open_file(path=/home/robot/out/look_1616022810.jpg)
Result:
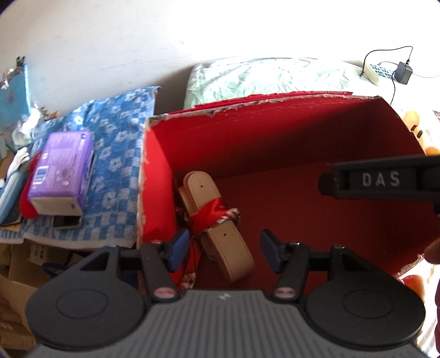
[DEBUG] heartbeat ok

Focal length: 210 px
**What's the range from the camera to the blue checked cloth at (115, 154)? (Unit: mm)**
404 mm

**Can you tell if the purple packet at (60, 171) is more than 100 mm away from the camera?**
yes

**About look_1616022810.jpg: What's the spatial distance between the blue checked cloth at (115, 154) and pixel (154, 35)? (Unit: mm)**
355 mm

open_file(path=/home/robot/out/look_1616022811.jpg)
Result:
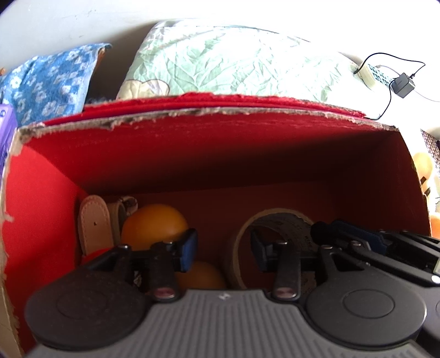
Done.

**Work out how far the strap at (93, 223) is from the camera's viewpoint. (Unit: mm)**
140 mm

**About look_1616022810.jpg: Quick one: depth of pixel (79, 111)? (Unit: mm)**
486 mm

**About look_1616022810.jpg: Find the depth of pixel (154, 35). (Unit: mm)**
438 mm

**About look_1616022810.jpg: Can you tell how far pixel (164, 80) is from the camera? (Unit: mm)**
576 mm

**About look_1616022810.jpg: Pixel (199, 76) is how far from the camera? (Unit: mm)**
506 mm

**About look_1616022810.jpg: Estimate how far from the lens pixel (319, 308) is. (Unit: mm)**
49 mm

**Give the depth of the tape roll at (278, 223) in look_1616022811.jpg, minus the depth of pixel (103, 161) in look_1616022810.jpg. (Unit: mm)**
-218 mm

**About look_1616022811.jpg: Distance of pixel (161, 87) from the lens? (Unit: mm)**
257 mm

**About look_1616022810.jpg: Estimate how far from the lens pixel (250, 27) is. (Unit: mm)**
444 mm

